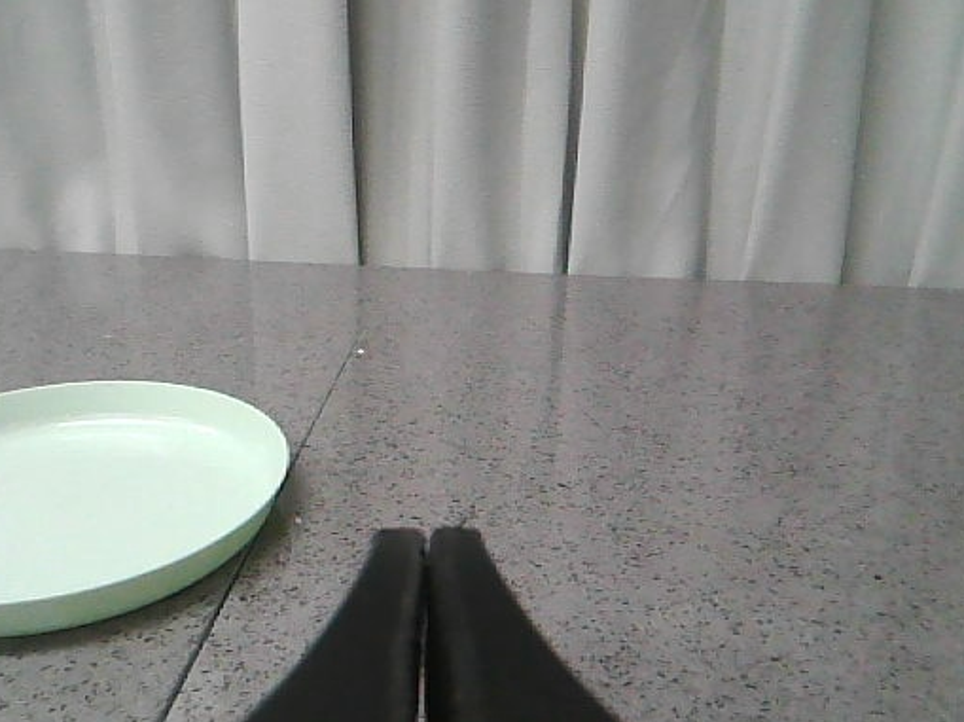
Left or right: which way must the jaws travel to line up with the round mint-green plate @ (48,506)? left
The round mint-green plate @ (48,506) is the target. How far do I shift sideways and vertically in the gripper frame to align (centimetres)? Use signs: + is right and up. (-15.3, -12.2)
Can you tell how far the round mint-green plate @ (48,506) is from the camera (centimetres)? 38.3
